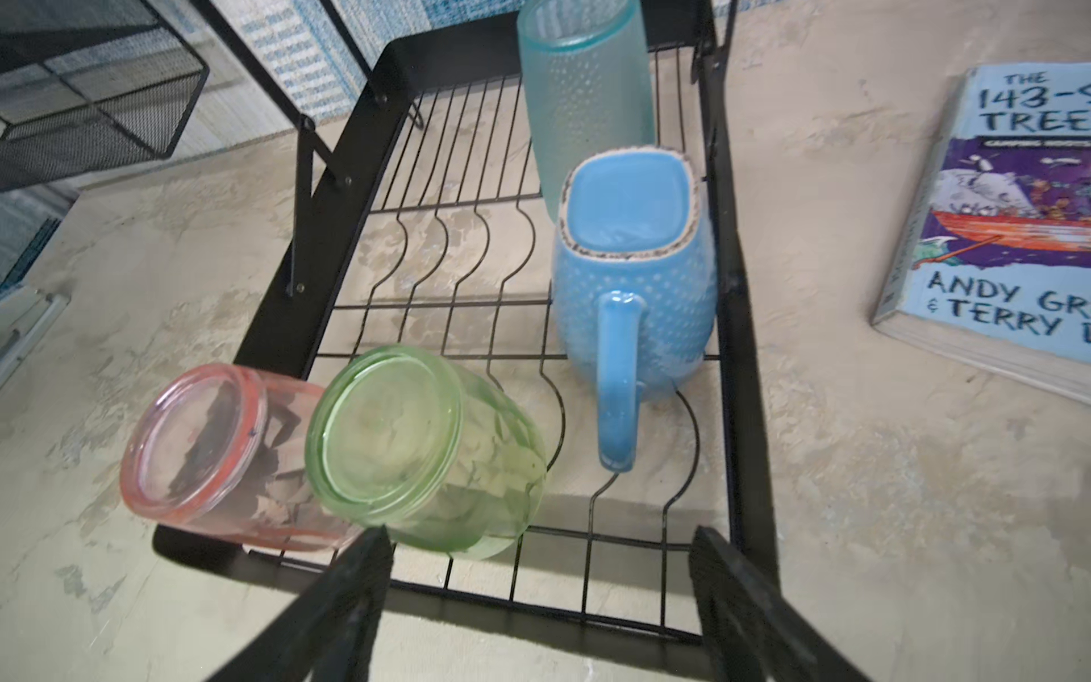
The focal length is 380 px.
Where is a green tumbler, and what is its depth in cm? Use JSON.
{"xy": [413, 449], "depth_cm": 14.1}
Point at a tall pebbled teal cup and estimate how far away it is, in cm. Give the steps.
Location: (584, 100)
Edge pixels: (527, 113), (652, 99)
Span in pixels = √((652 - 527)² + (113 - 99)²) = 126 px
Real span ≈ 6.8 cm
Distance = focal length · real span / span in pixels = 380 · 6.8 / 126 = 20.5 cm
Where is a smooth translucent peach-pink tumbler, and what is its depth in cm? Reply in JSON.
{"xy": [195, 449], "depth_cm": 16.2}
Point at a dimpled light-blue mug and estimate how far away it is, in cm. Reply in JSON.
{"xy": [638, 307], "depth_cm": 13.9}
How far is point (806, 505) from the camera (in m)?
0.197
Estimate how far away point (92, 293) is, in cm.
43.8
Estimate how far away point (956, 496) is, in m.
0.186
